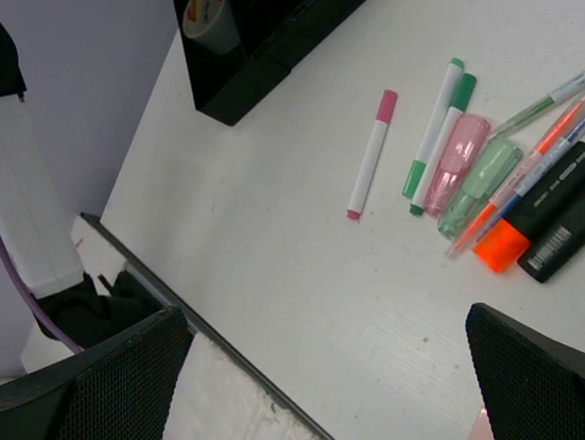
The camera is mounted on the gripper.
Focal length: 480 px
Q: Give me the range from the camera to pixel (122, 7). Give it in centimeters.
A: about 74.6 centimeters
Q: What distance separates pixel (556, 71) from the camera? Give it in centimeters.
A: about 34.6 centimeters
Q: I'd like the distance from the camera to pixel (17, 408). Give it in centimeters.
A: about 7.2 centimeters
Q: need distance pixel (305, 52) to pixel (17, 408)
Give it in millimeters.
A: about 509 millimeters
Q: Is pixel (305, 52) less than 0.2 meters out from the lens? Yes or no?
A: no
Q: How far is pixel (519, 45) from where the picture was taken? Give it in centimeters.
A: about 37.1 centimeters
